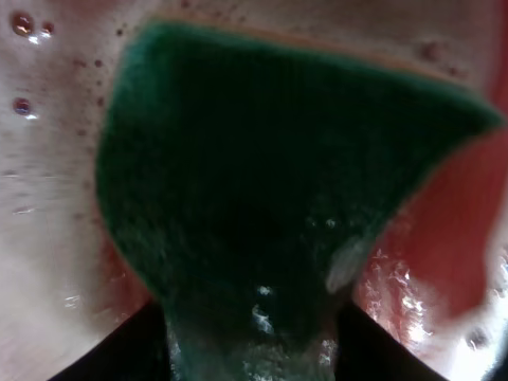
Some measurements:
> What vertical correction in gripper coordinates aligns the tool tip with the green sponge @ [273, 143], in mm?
47 millimeters up
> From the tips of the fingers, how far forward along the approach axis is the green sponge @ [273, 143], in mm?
6 millimeters
